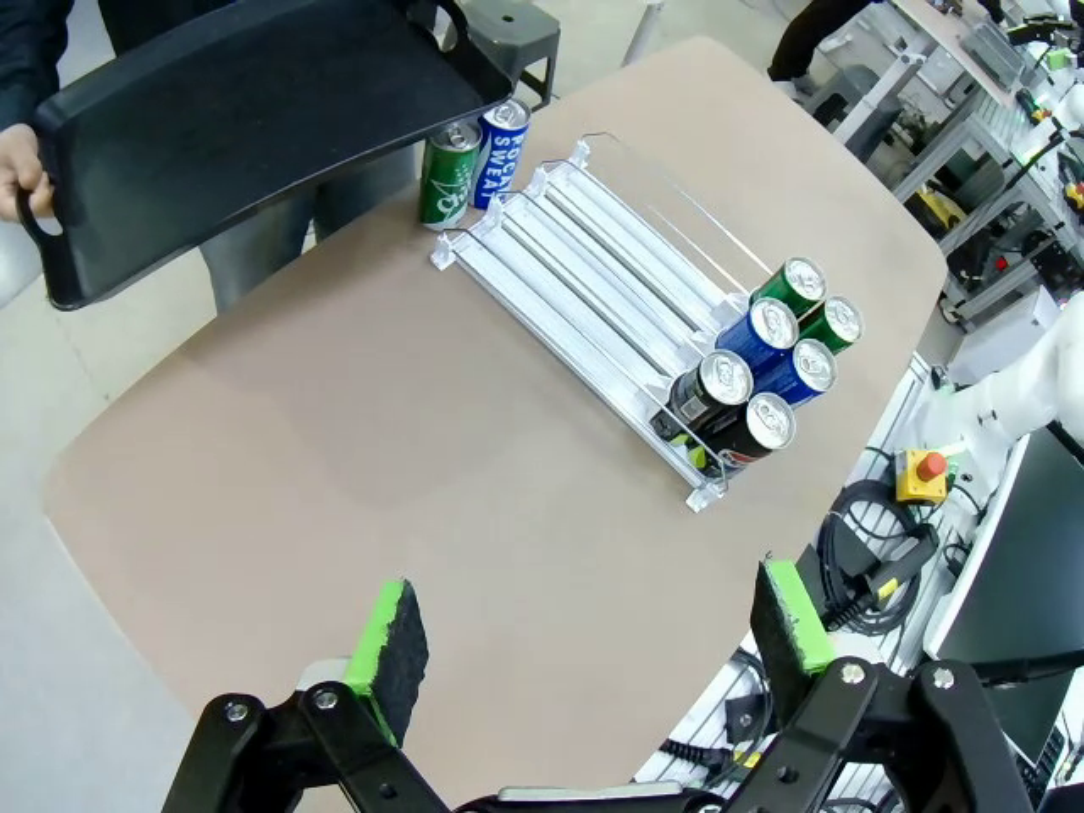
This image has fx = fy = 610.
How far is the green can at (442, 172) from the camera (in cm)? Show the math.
Real span: about 4.8 cm
Endpoints: (421, 169), (470, 178)
Span in the image = sqrt((470 - 421)^2 + (178 - 169)^2) = 50 px
Distance = focal length * real span / span in the image = 610 * 4.8 / 50 = 58.6 cm
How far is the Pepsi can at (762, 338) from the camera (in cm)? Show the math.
Real span: about 5.1 cm
Endpoints: (742, 317), (781, 357)
Span in the image = sqrt((781 - 742)^2 + (357 - 317)^2) = 56 px
Distance = focal length * real span / span in the image = 610 * 5.1 / 56 = 55.6 cm
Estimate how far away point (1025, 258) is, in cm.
174.2
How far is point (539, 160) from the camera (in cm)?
70.3
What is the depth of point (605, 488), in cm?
58.7
